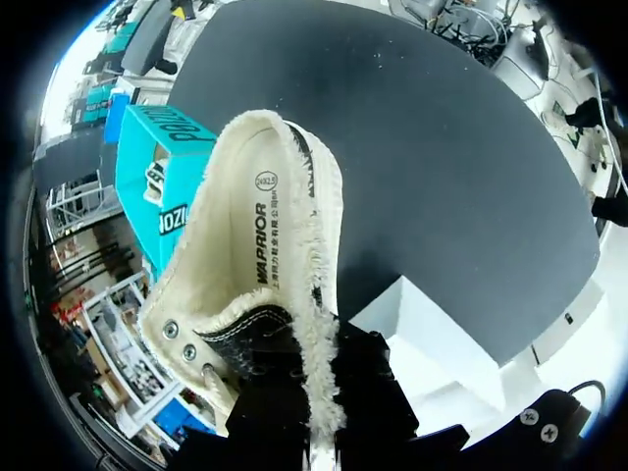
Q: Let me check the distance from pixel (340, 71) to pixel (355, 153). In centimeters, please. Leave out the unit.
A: 14.5
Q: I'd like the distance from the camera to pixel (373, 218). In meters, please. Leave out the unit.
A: 0.311
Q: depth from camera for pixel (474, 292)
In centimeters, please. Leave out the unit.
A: 27.6
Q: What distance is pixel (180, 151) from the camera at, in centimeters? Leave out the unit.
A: 24.0
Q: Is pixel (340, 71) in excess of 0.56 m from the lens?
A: Nope
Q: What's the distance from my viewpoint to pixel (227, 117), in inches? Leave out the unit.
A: 13.5
